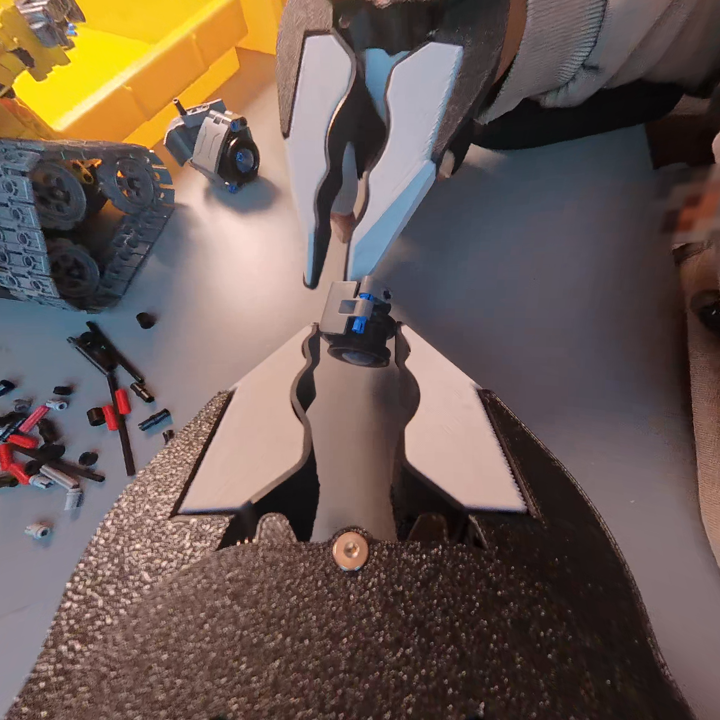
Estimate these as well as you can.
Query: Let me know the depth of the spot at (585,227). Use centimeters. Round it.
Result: 21 centimeters from the camera.
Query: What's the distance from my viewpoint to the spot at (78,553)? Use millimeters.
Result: That's 152 millimeters.
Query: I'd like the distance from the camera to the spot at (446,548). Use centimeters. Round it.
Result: Close to 5 centimeters.
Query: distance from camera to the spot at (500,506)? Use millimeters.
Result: The depth is 63 millimeters.
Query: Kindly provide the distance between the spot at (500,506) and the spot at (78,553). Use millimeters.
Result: It comes to 204 millimeters.
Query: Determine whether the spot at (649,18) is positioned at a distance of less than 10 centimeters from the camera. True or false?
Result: false
